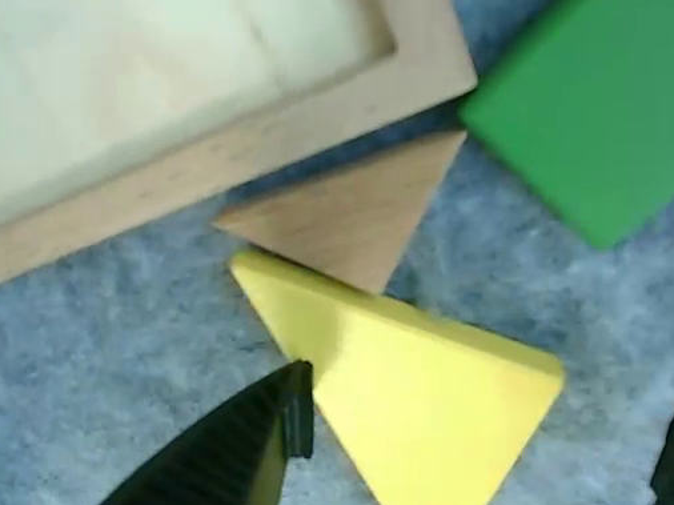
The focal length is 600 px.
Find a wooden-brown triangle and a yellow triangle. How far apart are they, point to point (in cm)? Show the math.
Wooden-brown triangle: at (345, 223), depth ≈ 10.8 cm
Yellow triangle: at (434, 403), depth ≈ 12.2 cm
Offset across the image ≈ 4.0 cm
Depth offset = 12.2 - 10.8 = 1.4 cm
Straight-line distance = √(offset across the image² + depth offset²) = √(4.0² + 1.4²) = 4.2 cm
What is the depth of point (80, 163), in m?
0.113
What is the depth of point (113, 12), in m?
0.101
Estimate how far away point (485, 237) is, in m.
0.114
